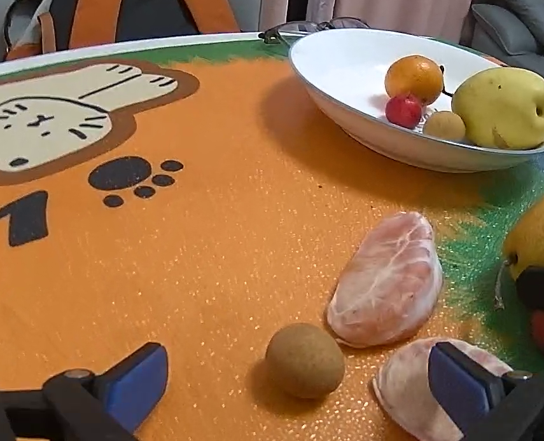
Between the point at (253, 43) and the point at (341, 243), the more distant from the lens is the point at (253, 43).
The actual distance between the point at (311, 347) and the point at (378, 160) is close to 166 mm.
The point at (172, 271) lies at a distance from the point at (422, 170) of about 168 mm.
Given the point at (172, 271) and the point at (378, 160), the farther one from the lens is the point at (378, 160).
